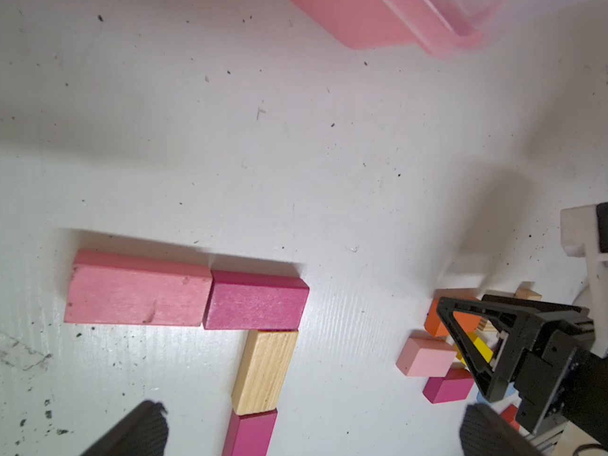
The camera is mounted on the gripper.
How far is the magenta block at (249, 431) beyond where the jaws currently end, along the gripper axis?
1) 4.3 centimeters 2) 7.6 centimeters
2) 7.6 centimeters
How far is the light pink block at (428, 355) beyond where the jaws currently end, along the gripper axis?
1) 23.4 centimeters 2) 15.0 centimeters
2) 15.0 centimeters
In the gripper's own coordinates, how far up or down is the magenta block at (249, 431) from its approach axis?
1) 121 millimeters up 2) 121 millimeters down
2) 121 millimeters down
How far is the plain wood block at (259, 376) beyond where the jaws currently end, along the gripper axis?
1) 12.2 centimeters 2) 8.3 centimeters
2) 8.3 centimeters
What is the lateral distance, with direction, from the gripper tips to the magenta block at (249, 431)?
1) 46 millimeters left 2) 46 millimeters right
1) 46 millimeters left
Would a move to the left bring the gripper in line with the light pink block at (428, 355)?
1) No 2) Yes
1) No
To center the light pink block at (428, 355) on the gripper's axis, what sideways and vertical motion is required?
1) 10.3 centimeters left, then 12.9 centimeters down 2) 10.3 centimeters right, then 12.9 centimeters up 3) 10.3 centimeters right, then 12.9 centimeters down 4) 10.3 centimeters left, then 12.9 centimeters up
3) 10.3 centimeters right, then 12.9 centimeters down
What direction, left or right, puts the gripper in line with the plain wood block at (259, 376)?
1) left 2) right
1) left
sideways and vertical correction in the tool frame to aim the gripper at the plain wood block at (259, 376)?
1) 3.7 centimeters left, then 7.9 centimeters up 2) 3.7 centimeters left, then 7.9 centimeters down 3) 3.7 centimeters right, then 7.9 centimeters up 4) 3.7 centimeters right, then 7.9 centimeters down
2) 3.7 centimeters left, then 7.9 centimeters down
